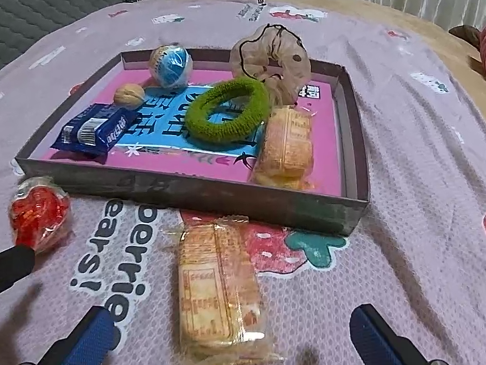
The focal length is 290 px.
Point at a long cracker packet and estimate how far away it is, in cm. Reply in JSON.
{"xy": [222, 310], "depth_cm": 12.8}
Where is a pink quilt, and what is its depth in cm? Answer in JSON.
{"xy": [450, 253], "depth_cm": 17.4}
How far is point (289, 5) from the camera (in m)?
0.598
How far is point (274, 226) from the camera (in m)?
0.201
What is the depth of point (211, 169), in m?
0.229
